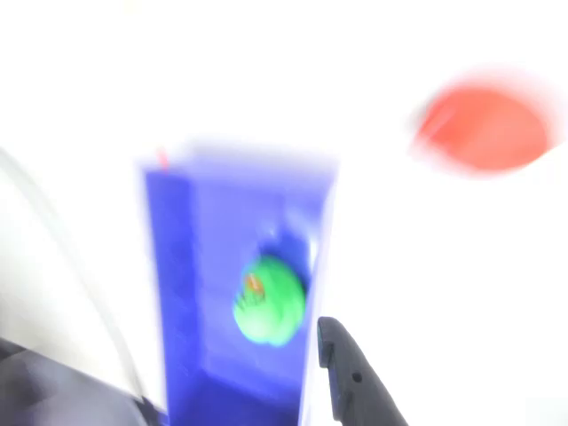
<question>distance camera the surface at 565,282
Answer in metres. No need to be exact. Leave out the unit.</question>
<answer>0.19</answer>
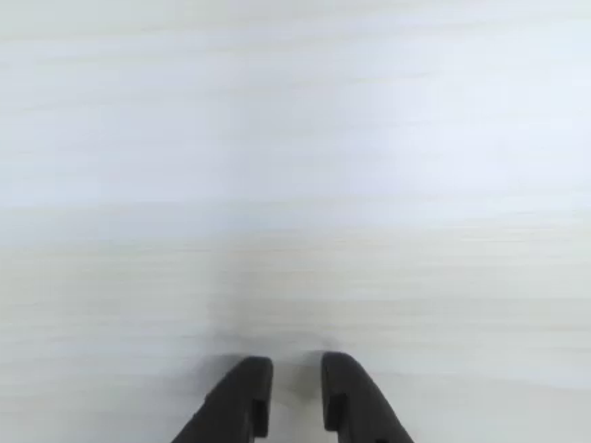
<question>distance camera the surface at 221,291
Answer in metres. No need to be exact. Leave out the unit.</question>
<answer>0.13</answer>
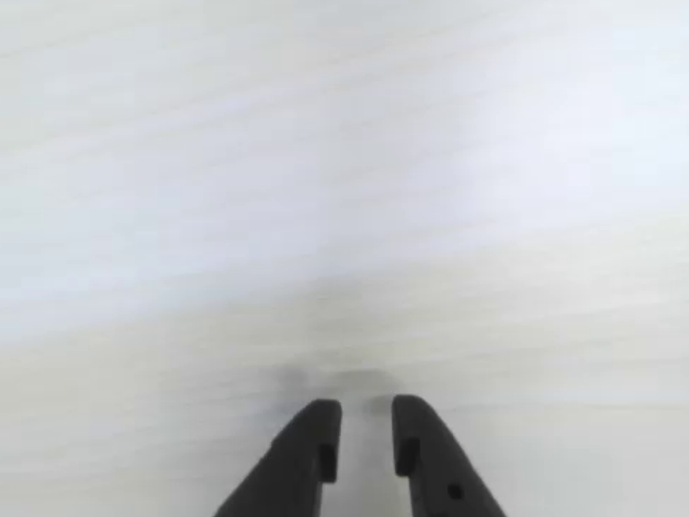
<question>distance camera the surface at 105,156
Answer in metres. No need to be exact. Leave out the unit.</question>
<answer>0.13</answer>
